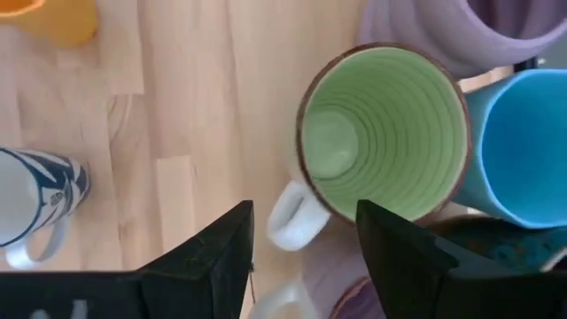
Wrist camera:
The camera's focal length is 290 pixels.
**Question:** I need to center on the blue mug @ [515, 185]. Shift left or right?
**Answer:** Right for the blue mug @ [515, 185].

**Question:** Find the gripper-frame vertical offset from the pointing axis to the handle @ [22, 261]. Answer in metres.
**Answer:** The TCP, moving up or down in the end effector's frame to center on the handle @ [22, 261], needs to go 0.112 m down.

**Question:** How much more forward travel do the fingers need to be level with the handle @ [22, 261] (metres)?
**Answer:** Roughly 0.106 m.

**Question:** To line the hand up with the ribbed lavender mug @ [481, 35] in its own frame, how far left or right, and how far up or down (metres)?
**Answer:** Move 0.091 m right and 0.065 m up.

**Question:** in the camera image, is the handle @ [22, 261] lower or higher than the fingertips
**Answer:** The handle @ [22, 261] is lower in the camera image.

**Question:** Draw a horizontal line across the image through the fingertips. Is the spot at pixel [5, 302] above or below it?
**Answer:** In the image, the spot at pixel [5, 302] is below the fingertips.

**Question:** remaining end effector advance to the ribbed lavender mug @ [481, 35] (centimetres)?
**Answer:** 6.4 cm forward.

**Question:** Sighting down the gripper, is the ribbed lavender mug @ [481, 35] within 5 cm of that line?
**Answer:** No.

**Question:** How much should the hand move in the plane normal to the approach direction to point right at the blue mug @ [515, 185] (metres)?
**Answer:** The gripper should go 0.155 m right and 0.031 m down.

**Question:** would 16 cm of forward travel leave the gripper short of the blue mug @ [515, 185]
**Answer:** No.

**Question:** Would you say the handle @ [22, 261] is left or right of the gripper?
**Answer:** It's left for the handle @ [22, 261].

